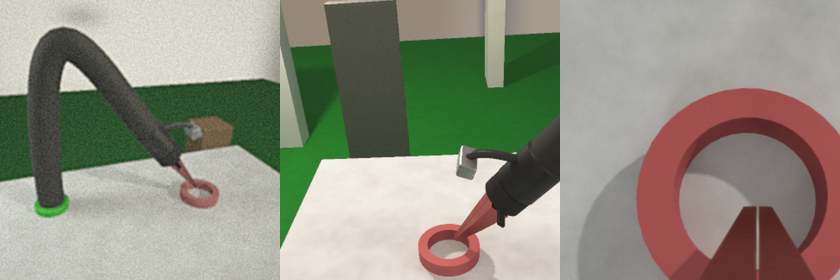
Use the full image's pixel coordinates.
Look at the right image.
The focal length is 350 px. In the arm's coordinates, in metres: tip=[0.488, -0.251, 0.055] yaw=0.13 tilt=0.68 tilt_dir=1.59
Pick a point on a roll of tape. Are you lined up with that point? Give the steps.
Roll of tape: pixel (760, 119)
Going straight down, the gripper lands at: (751, 220)
Gap right in the picture ~ 0.003 m
Gap up in the picture ~ 0.050 m
Picture right, in the arm's axes = (cos(yaw), sin(yaw)) = (cos(0.13), sin(0.13)) = (0.992, 0.130)
Picture up, in the arm's axes = (-sin(yaw), cos(yaw)) = (-0.130, 0.992)
Move = gap right * picture right + gap up * picture up = 0.003 * (0.992, 0.130) + 0.050 * (-0.130, 0.992) = (-0.004, 0.050) m
Goal = tip + move = (0.488, -0.251) + (-0.004, 0.050) = (0.484, -0.201) m
Length of the move = sqrt((-0.004)**2 + 0.050**2) = 0.050 m
Lined up (within 0.02 m)? 0.050 >= 0.02, so no
